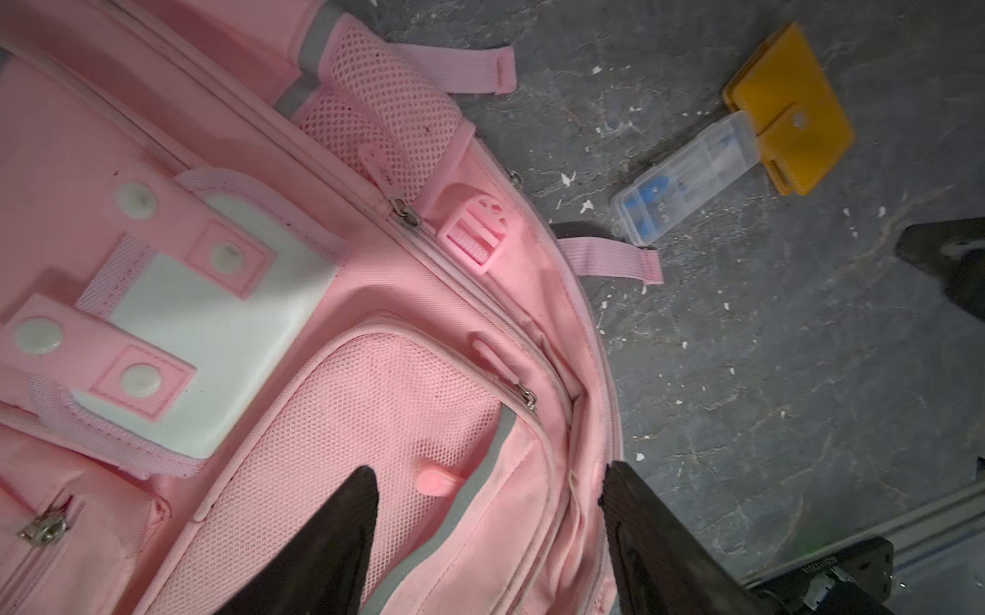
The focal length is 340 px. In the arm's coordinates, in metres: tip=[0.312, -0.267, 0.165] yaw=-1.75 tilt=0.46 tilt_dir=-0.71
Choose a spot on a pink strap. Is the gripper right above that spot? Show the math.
Pink strap: at (593, 254)
Going straight down, the gripper lands at: (448, 389)
Offset right in the image ≈ 0.112 m
Offset up in the image ≈ 0.065 m
Image right, in the arm's axes = (cos(yaw), sin(yaw)) = (cos(-1.75), sin(-1.75)) = (-0.178, -0.984)
Image up, in the arm's axes = (-sin(yaw), cos(yaw)) = (0.984, -0.178)
Move = offset right * image right + offset up * image up = 0.112 * (-0.178, -0.984) + 0.065 * (0.984, -0.178) = (0.044, -0.122) m
Target = tip + move = (0.312, -0.267) + (0.044, -0.122) = (0.356, -0.389) m
Length of the move = sqrt(0.044^2 + (-0.122)^2) = 0.130 m
Lined up (within 0.02 m)? 0.130 >= 0.02, so no
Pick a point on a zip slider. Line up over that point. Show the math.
Zip slider: at (374, 161)
Going straight down, the gripper lands at: (448, 389)
Offset right in the image ≈ -0.034 m
Offset up in the image ≈ 0.107 m
Image right, in the arm's axes = (cos(yaw), sin(yaw)) = (cos(-1.75), sin(-1.75)) = (-0.178, -0.984)
Image up, in the arm's axes = (-sin(yaw), cos(yaw)) = (0.984, -0.178)
Move = offset right * image right + offset up * image up = -0.034 * (-0.178, -0.984) + 0.107 * (0.984, -0.178) = (0.111, 0.014) m
Target = tip + move = (0.312, -0.267) + (0.111, 0.014) = (0.423, -0.253) m
Length of the move = sqrt(0.111^2 + 0.014^2) = 0.112 m
Lined up before moving (within 0.02 m)? 0.112 >= 0.02, so no
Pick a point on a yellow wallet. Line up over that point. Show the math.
Yellow wallet: at (781, 90)
Going straight down, the gripper lands at: (448, 389)
Offset right in the image ≈ 0.269 m
Offset up in the image ≈ 0.184 m
Image right, in the arm's axes = (cos(yaw), sin(yaw)) = (cos(-1.75), sin(-1.75)) = (-0.178, -0.984)
Image up, in the arm's axes = (-sin(yaw), cos(yaw)) = (0.984, -0.178)
Move = offset right * image right + offset up * image up = 0.269 * (-0.178, -0.984) + 0.184 * (0.984, -0.178) = (0.133, -0.297) m
Target = tip + move = (0.312, -0.267) + (0.133, -0.297) = (0.445, -0.564) m
Length of the move = sqrt(0.133^2 + (-0.297)^2) = 0.325 m
Lined up before moving (within 0.02 m)? 0.325 >= 0.02, so no
